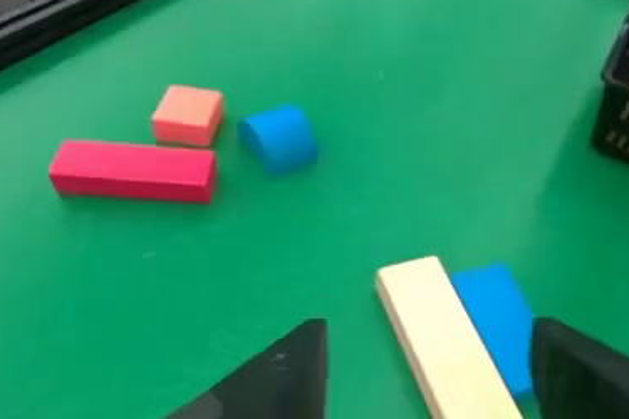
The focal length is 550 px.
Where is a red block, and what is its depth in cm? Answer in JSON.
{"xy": [96, 168], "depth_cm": 26.2}
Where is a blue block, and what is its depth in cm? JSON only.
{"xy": [488, 290], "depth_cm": 24.5}
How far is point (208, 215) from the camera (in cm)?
27.2
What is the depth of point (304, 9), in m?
0.40
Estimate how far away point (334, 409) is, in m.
0.22
